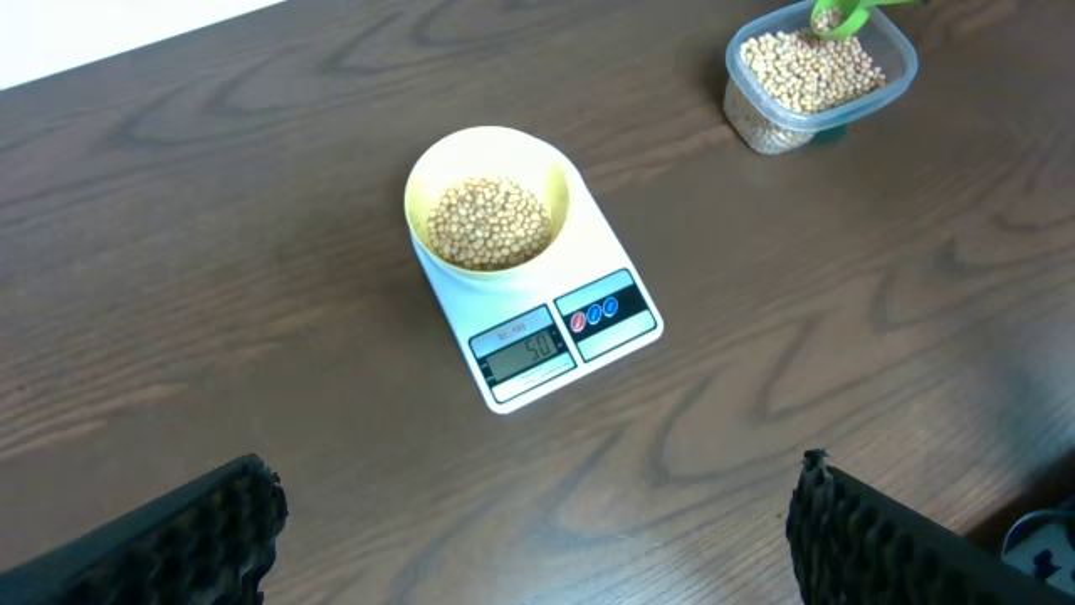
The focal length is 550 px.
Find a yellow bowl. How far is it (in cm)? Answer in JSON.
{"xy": [482, 152], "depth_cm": 41.6}
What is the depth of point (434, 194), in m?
0.415
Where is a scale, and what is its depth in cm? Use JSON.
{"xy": [550, 318], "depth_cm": 42.3}
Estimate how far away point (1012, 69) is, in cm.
56.9
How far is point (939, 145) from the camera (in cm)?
52.8
